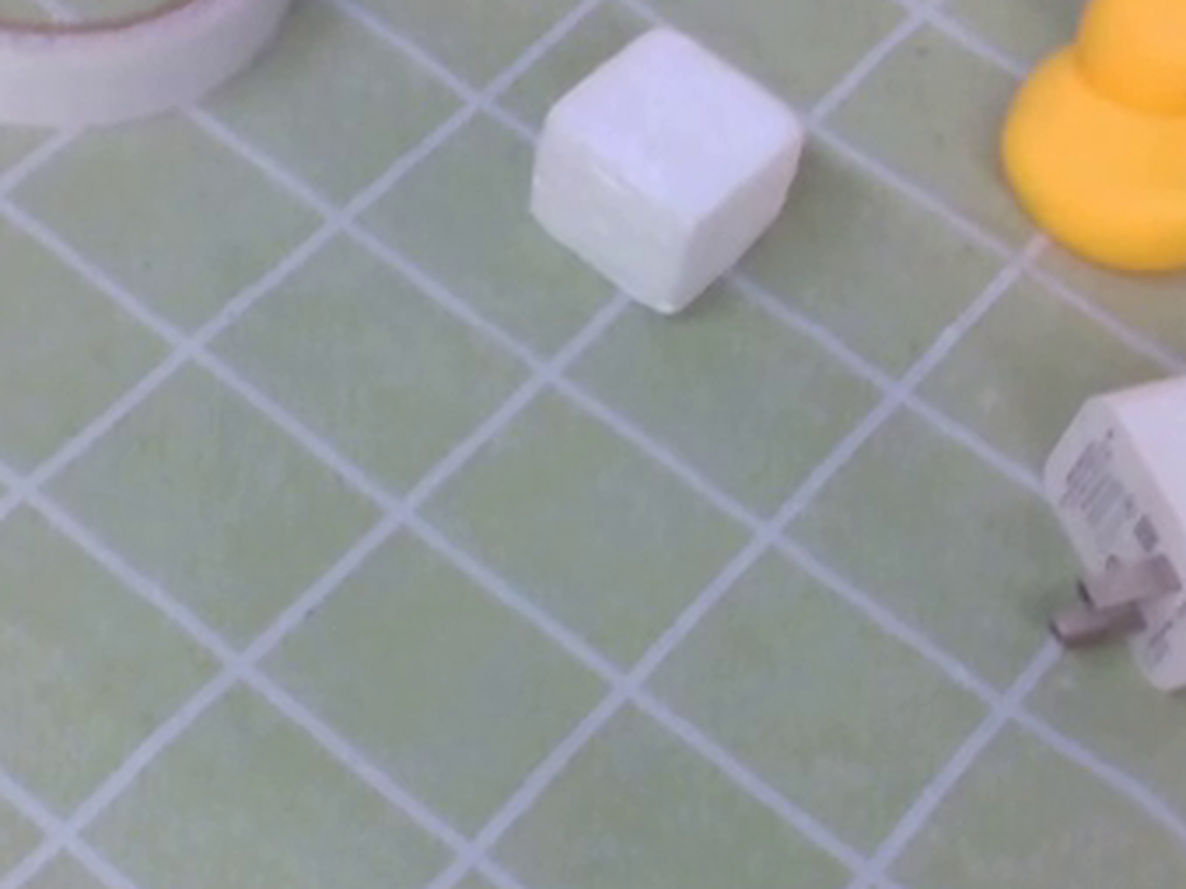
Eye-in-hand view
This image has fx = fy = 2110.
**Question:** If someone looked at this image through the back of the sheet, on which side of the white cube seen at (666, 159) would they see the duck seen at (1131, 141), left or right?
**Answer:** Left.

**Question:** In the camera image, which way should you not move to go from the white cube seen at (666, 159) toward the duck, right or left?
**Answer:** Left.

